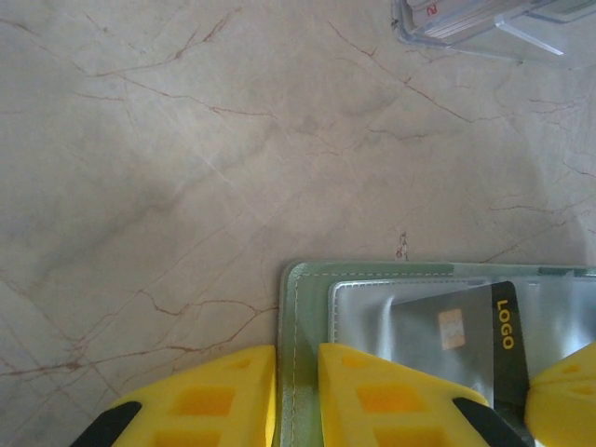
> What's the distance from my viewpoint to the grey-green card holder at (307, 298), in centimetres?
9.5 centimetres
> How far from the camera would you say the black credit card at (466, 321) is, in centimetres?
11.7 centimetres
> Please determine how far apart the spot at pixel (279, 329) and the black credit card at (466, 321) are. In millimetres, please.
64 millimetres
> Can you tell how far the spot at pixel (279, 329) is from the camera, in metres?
0.093 metres
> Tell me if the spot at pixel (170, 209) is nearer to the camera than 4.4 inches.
yes
